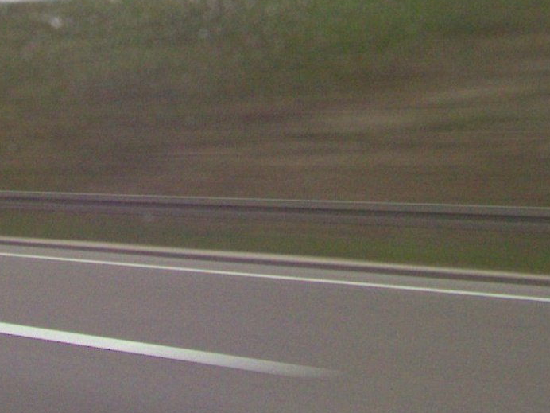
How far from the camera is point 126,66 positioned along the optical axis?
65.1ft

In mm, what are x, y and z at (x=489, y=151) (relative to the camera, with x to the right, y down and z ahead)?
(3617, -946, 14457)

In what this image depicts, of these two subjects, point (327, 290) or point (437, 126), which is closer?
point (327, 290)

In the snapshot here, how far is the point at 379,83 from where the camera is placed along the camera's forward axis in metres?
17.2

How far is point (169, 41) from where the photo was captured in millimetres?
20628

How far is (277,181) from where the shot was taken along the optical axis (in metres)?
15.0

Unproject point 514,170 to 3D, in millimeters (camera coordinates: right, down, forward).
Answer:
(3849, -596, 13906)

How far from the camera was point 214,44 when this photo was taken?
20061 mm

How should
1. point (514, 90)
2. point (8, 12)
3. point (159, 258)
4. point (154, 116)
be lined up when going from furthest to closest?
point (8, 12) → point (154, 116) → point (514, 90) → point (159, 258)

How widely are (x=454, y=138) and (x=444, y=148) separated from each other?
1.27ft

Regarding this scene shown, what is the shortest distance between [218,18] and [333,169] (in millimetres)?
7281

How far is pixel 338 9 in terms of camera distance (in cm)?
1979

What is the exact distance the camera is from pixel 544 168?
1384 centimetres

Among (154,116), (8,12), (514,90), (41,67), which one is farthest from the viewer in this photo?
(8,12)

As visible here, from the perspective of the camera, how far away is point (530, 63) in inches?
654

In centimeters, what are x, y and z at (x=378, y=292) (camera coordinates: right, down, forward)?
(103, 85, 859)

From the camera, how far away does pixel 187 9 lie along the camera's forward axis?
21.6 meters

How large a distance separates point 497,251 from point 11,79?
15090mm

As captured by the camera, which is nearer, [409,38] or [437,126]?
[437,126]

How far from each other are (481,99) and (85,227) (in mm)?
7806

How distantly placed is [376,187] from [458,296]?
5932 millimetres

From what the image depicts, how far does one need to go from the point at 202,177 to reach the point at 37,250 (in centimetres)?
499

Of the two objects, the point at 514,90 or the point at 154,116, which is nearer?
the point at 514,90
